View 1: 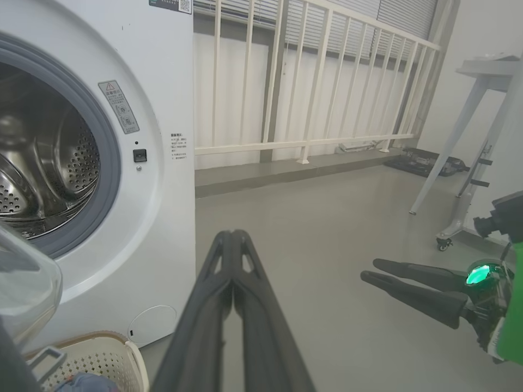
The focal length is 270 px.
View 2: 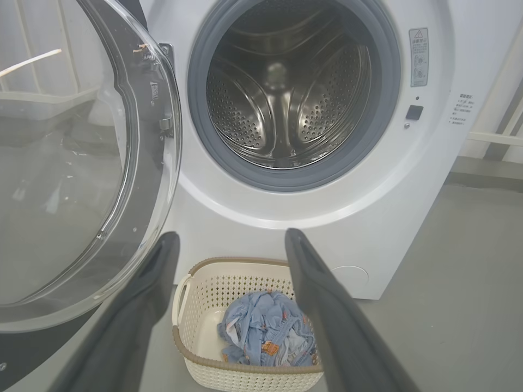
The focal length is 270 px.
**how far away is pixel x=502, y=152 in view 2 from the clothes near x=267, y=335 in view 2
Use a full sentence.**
distance from the clothes near x=267, y=335 in view 2 to pixel x=502, y=152 in view 2 is roughly 61.4in

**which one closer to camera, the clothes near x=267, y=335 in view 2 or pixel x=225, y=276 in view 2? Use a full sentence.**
Of the clothes near x=267, y=335 in view 2 and pixel x=225, y=276 in view 2, the camera is closer to the clothes near x=267, y=335 in view 2.

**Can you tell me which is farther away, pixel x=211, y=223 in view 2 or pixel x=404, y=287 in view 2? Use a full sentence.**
Comparing pixel x=404, y=287 in view 2 and pixel x=211, y=223 in view 2, the more distant object is pixel x=404, y=287 in view 2.

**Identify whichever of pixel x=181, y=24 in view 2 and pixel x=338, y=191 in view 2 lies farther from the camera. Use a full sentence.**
Out of pixel x=181, y=24 in view 2 and pixel x=338, y=191 in view 2, the one further from the camera is pixel x=338, y=191 in view 2.

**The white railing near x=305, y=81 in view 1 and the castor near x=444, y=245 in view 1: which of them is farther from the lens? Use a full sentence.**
Of the two, the white railing near x=305, y=81 in view 1 and the castor near x=444, y=245 in view 1, the farther is the white railing.

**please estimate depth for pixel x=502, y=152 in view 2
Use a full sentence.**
Pixel x=502, y=152 in view 2 sits 55.2in from the camera.

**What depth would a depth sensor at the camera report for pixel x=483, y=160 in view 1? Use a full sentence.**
Pixel x=483, y=160 in view 1 appears at a camera distance of 44.2in.

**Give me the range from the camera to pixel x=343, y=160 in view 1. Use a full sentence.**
Along the camera's viewing axis, pixel x=343, y=160 in view 1 is 74.0in out.

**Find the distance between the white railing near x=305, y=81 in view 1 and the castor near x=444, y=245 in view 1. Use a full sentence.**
Between the white railing near x=305, y=81 in view 1 and the castor near x=444, y=245 in view 1, the distance is 40.0in.

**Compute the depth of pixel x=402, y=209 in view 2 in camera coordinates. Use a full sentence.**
The z-distance from the camera to pixel x=402, y=209 in view 2 is 20.7in.

